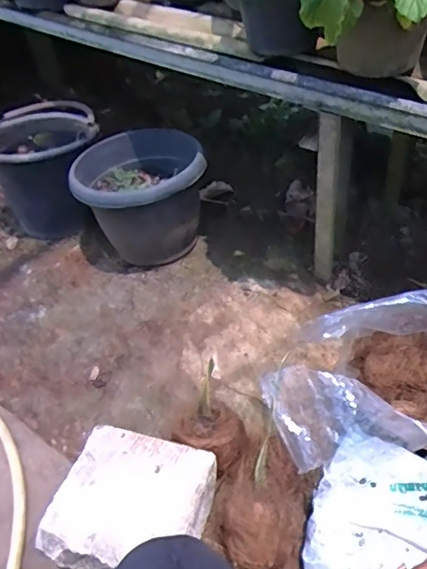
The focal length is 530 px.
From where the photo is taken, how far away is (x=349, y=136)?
95.8 centimetres

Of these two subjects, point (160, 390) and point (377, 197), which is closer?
point (160, 390)

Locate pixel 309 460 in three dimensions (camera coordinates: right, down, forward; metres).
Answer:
(0.131, 0.239, 0.704)

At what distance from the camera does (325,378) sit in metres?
0.719

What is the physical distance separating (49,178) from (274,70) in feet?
1.949

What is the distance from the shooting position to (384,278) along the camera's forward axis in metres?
1.185

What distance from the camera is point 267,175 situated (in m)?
1.522

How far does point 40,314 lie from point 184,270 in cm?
33.4

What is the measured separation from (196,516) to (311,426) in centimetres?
20.3

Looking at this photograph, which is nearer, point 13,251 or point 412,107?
point 412,107

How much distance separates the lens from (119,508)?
0.718m

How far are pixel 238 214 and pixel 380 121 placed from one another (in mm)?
616

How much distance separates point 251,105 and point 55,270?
96.5 cm

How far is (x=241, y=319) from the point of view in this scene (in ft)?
3.526

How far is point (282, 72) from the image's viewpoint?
94.0 centimetres

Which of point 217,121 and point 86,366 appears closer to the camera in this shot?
point 86,366

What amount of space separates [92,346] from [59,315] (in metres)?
0.142

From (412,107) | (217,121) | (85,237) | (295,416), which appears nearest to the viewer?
(295,416)

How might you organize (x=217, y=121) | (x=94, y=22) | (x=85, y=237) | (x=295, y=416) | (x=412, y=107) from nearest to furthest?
(x=295, y=416) < (x=412, y=107) < (x=94, y=22) < (x=85, y=237) < (x=217, y=121)

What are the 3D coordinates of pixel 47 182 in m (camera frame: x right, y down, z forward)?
(-0.391, -0.240, 1.258)

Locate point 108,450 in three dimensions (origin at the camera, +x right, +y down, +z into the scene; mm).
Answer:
(-157, 250, 787)

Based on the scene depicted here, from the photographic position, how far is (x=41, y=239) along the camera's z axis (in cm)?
137.0

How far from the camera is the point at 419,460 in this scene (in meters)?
0.748
